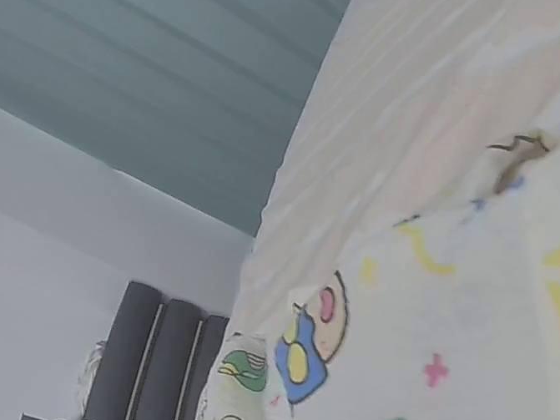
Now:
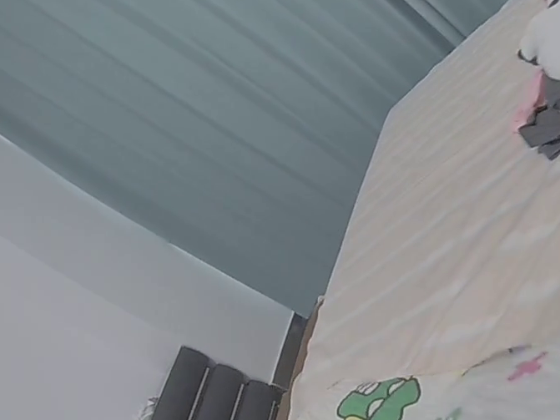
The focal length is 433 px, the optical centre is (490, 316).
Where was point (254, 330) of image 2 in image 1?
[210, 260]
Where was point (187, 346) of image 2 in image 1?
[136, 280]
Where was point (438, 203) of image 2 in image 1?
out of view
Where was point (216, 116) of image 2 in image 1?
[160, 12]
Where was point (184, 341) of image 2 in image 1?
[133, 276]
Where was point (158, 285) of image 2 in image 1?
[101, 216]
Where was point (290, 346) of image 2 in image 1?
hidden
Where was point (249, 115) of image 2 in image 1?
[196, 7]
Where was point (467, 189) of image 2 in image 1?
out of view
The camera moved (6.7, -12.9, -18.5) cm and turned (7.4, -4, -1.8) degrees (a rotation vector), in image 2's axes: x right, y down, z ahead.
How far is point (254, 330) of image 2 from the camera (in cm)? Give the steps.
In image 1: (210, 260)
Lens distortion: too large to triangulate
Depth ≈ 206.5 cm
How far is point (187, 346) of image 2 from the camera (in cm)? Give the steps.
In image 1: (136, 280)
Lens distortion: too large to triangulate
Depth ≈ 175.8 cm
